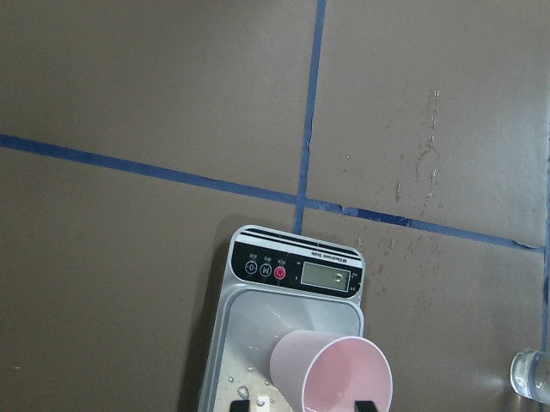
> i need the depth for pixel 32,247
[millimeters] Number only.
320
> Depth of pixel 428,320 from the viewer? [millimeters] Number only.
472
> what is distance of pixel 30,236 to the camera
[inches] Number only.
12.6
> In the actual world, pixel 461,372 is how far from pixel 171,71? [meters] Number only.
0.473
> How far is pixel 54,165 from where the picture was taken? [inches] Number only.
13.0
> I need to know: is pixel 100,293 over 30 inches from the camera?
No.
